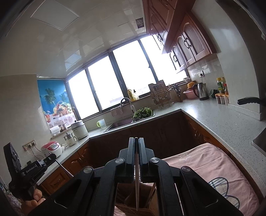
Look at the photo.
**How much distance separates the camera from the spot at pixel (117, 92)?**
The spot at pixel (117, 92) lies at roughly 6.7 feet from the camera.

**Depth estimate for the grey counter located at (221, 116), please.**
From where the picture was taken, the grey counter located at (221, 116) is about 1.8 feet away.

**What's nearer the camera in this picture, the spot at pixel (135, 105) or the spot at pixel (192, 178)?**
The spot at pixel (135, 105) and the spot at pixel (192, 178) differ in depth, and the closer of them is the spot at pixel (192, 178).

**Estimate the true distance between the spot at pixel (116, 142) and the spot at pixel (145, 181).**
Between the spot at pixel (116, 142) and the spot at pixel (145, 181), the distance is 4.7 feet.

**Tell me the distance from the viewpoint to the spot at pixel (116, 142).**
The scene depth at the spot at pixel (116, 142) is 4.7 feet.

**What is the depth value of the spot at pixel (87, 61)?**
The distance from the camera to the spot at pixel (87, 61) is 6.3 feet.

